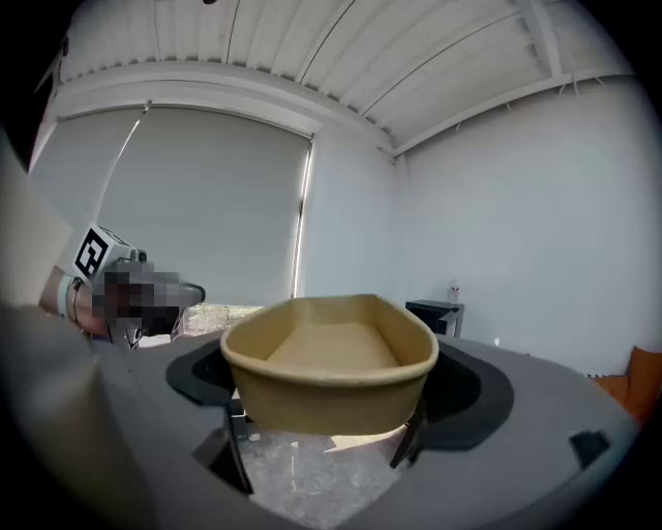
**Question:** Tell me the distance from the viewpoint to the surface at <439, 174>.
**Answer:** It's 127.2 centimetres away.

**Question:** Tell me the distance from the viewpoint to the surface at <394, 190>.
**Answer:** It's 167.0 centimetres away.

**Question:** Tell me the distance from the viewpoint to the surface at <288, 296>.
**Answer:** It's 125.3 centimetres away.

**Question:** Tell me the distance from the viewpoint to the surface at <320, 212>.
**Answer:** It's 116.7 centimetres away.

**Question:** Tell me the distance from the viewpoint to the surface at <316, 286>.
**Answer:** It's 112.7 centimetres away.

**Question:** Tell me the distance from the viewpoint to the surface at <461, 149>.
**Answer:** It's 104.4 centimetres away.

